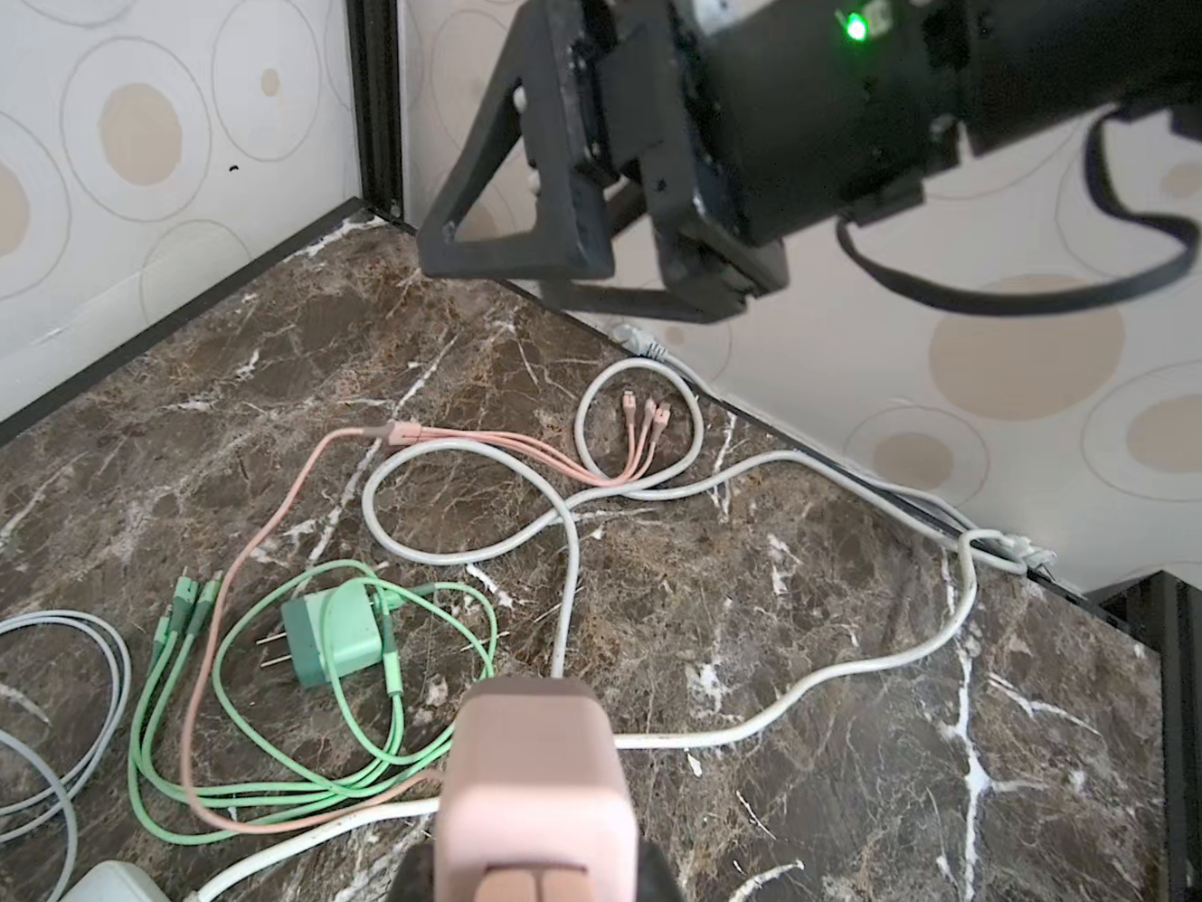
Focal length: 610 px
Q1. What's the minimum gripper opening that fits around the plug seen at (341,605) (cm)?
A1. Maybe 5 cm.

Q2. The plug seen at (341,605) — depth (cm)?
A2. Somewhere near 33 cm.

